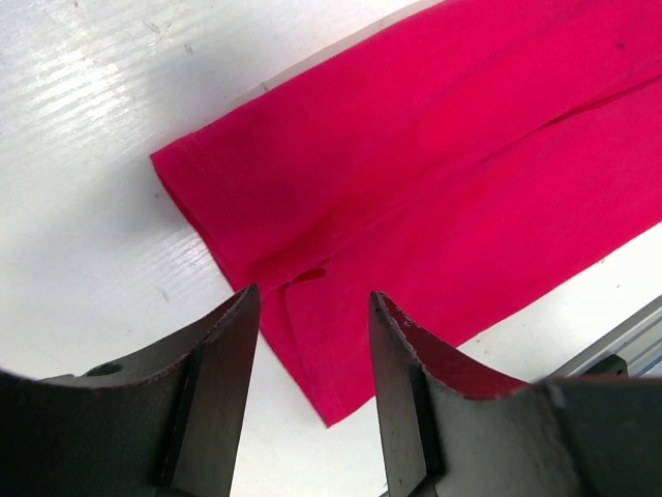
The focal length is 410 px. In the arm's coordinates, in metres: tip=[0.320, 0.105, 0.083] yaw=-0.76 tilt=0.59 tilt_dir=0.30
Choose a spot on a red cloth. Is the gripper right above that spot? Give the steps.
Red cloth: pixel (456, 165)
Where the gripper would land: (278, 239)
Offset right in the image ≈ 0.105 m
Offset up in the image ≈ 0.033 m
Image right, in the arm's axes = (cos(yaw), sin(yaw)) = (cos(-0.76), sin(-0.76)) = (0.725, -0.689)
Image up, in the arm's axes = (-sin(yaw), cos(yaw)) = (0.689, 0.725)
Move = offset right × image right + offset up × image up = 0.105 × (0.725, -0.689) + 0.033 × (0.689, 0.725) = (0.099, -0.048) m
Goal = tip + move = (0.320, 0.105) + (0.099, -0.048) = (0.419, 0.057) m
Distance to move = √(0.099² + (-0.048)²) = 0.110 m
Lined up (within 0.02 m)? 0.110 ≥ 0.02, so no
